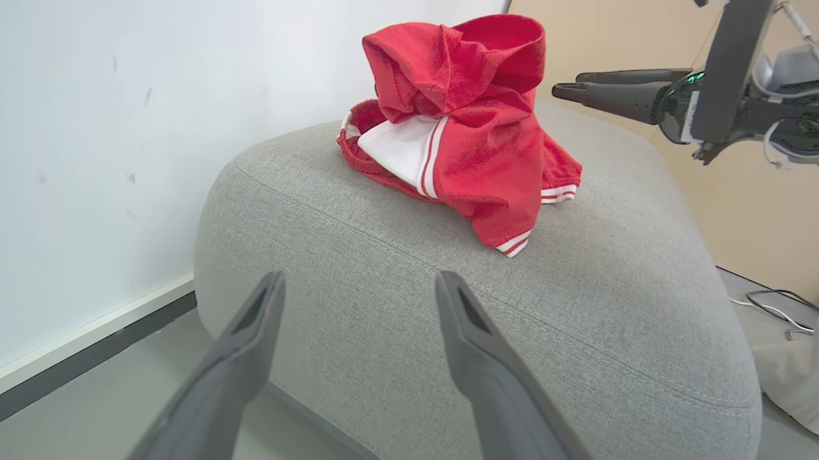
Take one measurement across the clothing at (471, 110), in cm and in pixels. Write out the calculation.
True span ≈ 16.5 cm
Opposite edges: (422, 197), (526, 17)
Span in the image = √((526 - 422)² + (197 - 17)²) = 208 px
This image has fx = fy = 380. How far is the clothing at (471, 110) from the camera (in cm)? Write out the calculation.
Distance = focal length × true span / span in the image = 380 × 16.5 / 208 = 30.1 cm
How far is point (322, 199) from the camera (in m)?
0.35
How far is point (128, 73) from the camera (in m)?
0.38
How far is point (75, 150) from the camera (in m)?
0.37
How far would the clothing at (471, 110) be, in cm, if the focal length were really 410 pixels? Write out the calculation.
Distance = focal length × true span / span in the image = 410 × 16.5 / 208 = 32.5 cm
